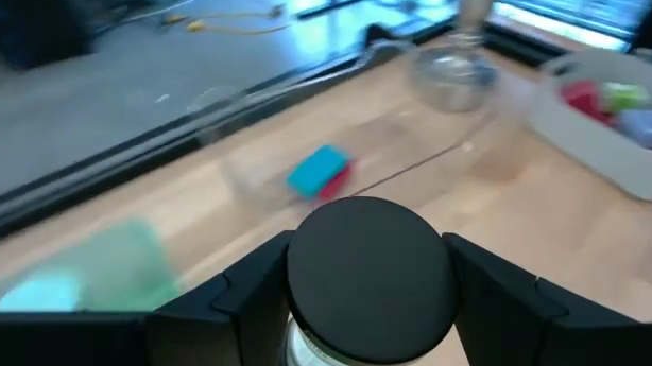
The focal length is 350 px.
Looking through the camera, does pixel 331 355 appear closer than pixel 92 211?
Yes

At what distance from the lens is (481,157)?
429 mm

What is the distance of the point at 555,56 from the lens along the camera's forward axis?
1.930 feet

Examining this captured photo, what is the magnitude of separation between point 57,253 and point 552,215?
506mm

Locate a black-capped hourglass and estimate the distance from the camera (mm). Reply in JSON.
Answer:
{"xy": [365, 271], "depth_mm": 90}

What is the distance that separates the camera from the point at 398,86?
54.1cm

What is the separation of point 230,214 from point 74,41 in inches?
104.66

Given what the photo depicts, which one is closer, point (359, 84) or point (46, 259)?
point (46, 259)

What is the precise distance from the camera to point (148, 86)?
2083 mm

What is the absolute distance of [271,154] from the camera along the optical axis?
1.409 ft

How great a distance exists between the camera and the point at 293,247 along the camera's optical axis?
0.092m

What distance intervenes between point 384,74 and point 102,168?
423 mm

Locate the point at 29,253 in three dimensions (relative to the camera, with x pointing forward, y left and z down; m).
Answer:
(0.331, 0.283, 0.067)

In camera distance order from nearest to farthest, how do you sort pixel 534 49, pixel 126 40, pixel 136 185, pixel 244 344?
pixel 244 344 < pixel 136 185 < pixel 534 49 < pixel 126 40

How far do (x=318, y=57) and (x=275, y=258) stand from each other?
2.435m

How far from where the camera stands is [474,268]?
81mm

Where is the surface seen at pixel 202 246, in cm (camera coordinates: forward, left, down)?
(33.8, 12.1, 6.2)

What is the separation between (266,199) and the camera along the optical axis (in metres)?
0.379
